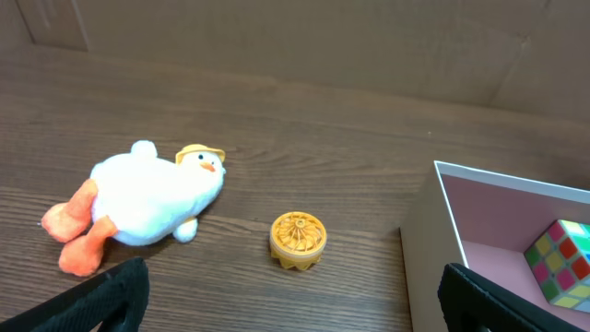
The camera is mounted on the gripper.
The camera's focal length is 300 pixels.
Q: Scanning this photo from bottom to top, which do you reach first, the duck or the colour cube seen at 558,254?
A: the colour cube
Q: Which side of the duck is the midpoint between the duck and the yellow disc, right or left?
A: right
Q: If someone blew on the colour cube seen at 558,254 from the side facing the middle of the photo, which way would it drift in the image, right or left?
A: right
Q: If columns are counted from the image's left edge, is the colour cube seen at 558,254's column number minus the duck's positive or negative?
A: positive
